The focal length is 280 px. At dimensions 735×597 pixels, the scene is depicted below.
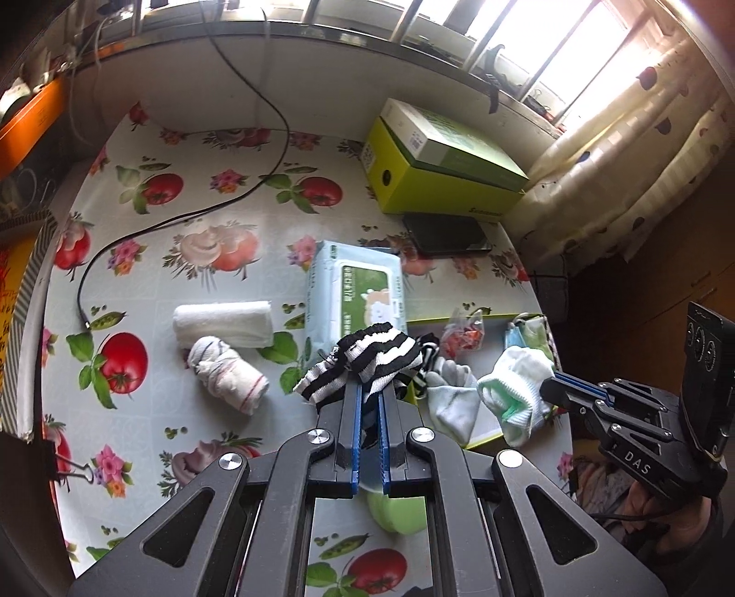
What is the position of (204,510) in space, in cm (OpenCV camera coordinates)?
(-4.2, 5.3, 5.1)

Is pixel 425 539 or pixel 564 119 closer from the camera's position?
pixel 425 539

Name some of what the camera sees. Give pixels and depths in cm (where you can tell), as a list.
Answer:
- flat black case (446, 234): 43.6 cm
- green box (450, 184): 38.8 cm
- black cable (184, 216)
- black-and-white striped sock (368, 356): 11.4 cm
- table (193, 285): 27.7 cm
- rolled white towel (223, 322): 24.6 cm

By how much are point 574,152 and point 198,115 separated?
0.722 metres

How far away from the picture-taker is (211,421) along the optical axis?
0.755 ft

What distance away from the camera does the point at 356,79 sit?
0.349 meters

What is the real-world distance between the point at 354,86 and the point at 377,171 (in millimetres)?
163

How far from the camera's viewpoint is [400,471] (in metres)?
0.069

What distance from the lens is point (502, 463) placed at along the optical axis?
0.204 feet

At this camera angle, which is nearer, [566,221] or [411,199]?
[411,199]

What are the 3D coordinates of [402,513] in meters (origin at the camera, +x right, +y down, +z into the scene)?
(0.032, 0.177, 0.196)

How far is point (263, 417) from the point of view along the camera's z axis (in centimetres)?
25.0

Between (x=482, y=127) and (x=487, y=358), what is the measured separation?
45.5 cm

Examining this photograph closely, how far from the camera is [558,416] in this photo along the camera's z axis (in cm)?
37.3

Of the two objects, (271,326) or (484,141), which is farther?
(484,141)

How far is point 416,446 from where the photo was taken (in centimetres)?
7.5

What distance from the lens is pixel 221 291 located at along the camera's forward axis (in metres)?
0.287

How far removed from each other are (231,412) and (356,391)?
0.200 metres
